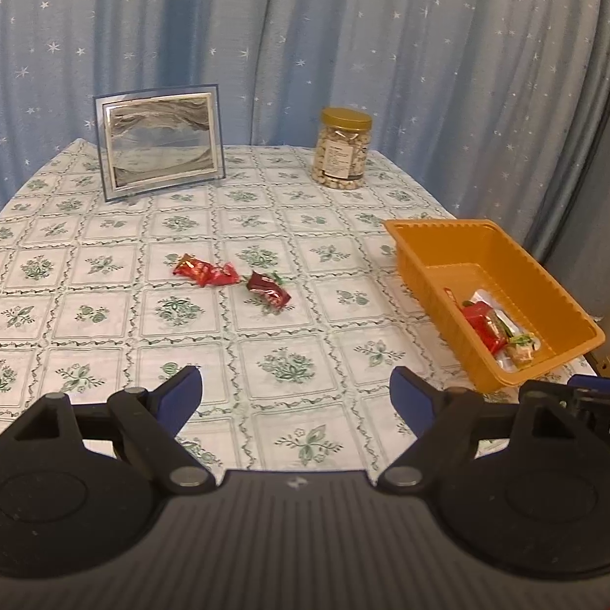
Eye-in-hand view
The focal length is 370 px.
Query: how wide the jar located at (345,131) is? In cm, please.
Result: 9.3 centimetres.
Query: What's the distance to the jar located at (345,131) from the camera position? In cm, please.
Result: 60.8 centimetres.
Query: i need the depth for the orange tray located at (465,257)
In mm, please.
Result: 519 millimetres.
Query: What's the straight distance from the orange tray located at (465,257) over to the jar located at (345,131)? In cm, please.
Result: 30.2 centimetres.
